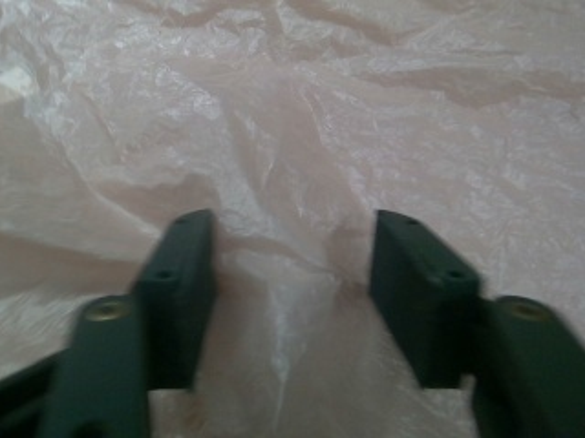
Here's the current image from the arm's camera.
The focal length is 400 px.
whats closer to the camera the spot at (x=218, y=17) or the bag at pixel (x=280, y=165) Answer: bag at pixel (x=280, y=165)
depth of the spot at (x=74, y=141)
I need it in centimetres. Just the number. Answer: 11.1
camera to the spot at (x=0, y=292) longer than camera to the spot at (x=22, y=97)? Answer yes or no. Answer: No
Could you estimate how far the spot at (x=260, y=181) is from the camera, in centimetres? Just the number. Answer: 10.5
How distant is the bag at pixel (x=280, y=165) from the spot at (x=269, y=411), in centimetres? Just the number. Answer: 6.1
How much further from the camera does the spot at (x=207, y=79) appear to be than the spot at (x=269, y=411), in centimetres? Just the number. Answer: 4.0
need distance the spot at (x=0, y=292) to the spot at (x=74, y=141)
I need it in centimetres. Just the number. Answer: 4.6
